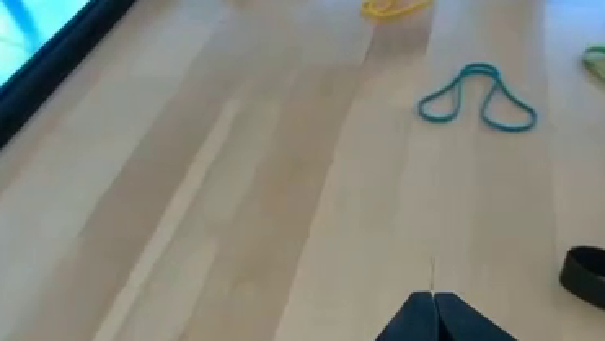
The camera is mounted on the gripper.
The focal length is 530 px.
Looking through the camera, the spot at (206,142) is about 14.9 inches away.
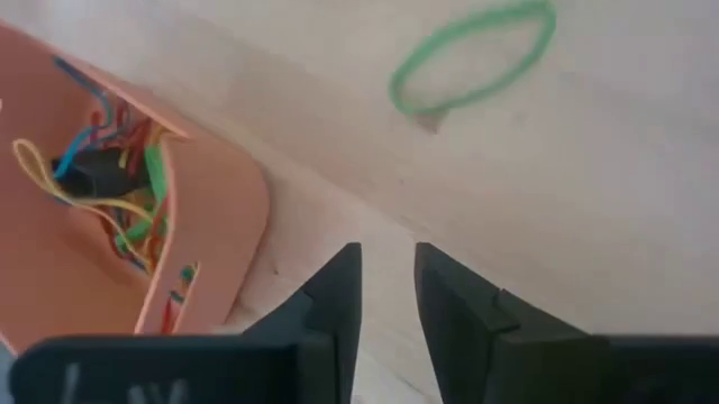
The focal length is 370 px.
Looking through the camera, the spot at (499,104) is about 6.3 inches away.
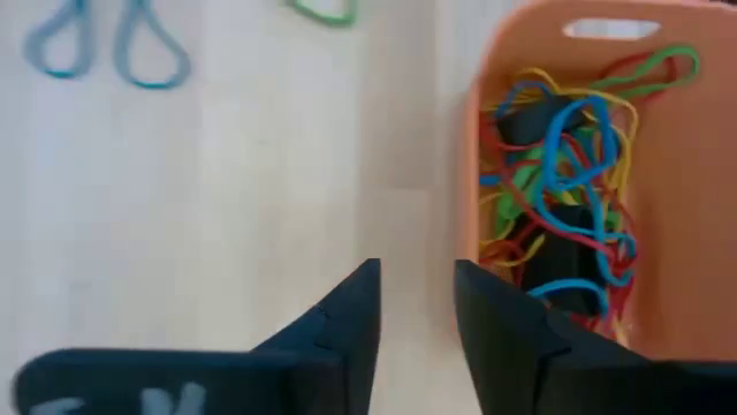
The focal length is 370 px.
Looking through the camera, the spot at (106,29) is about 8.3 inches away.
